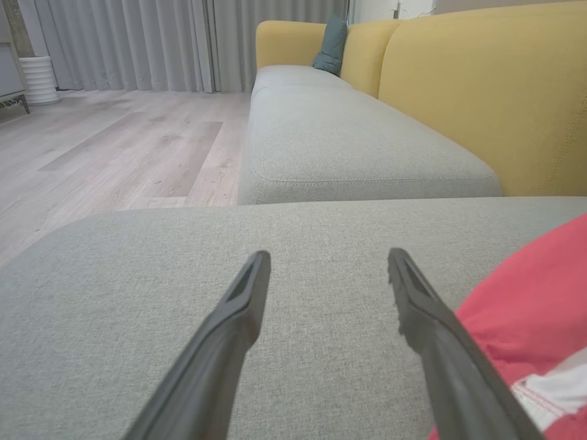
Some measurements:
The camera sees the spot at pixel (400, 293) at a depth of 0.086 metres.
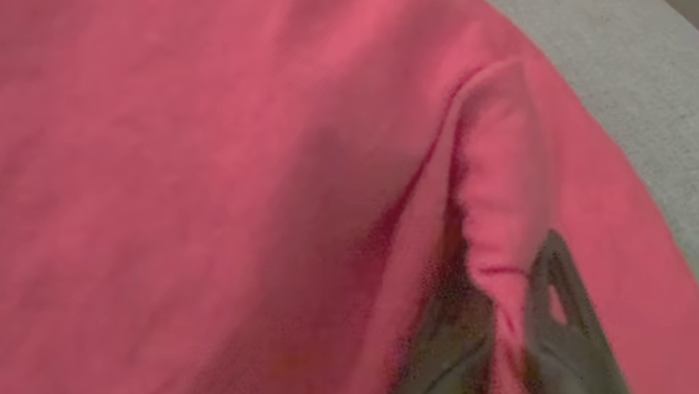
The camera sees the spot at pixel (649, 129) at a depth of 0.230 metres.
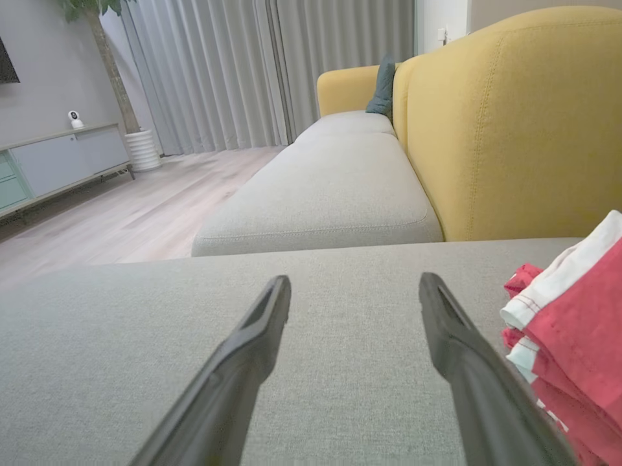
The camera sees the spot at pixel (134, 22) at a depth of 3.679 metres.
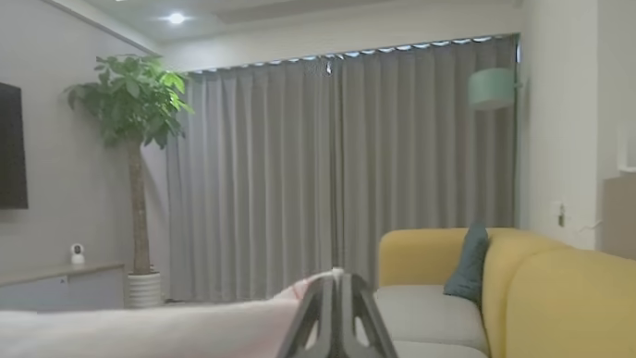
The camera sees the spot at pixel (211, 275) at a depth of 4.151 metres.
